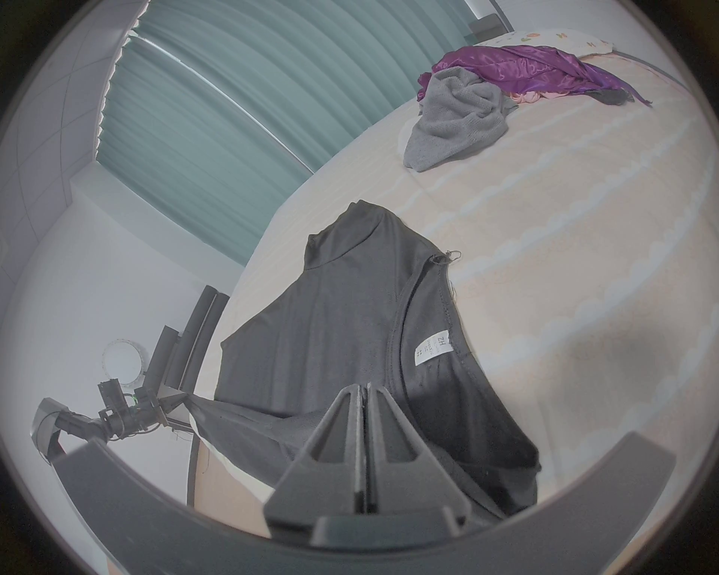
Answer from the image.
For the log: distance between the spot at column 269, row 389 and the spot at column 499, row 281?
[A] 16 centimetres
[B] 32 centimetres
B

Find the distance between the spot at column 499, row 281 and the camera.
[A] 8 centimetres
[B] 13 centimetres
B

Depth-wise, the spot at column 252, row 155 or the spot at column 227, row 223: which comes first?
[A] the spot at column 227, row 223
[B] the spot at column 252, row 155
B

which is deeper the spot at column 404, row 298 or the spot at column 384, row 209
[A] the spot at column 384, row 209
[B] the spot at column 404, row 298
A

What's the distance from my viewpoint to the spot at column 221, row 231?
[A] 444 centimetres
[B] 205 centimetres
B

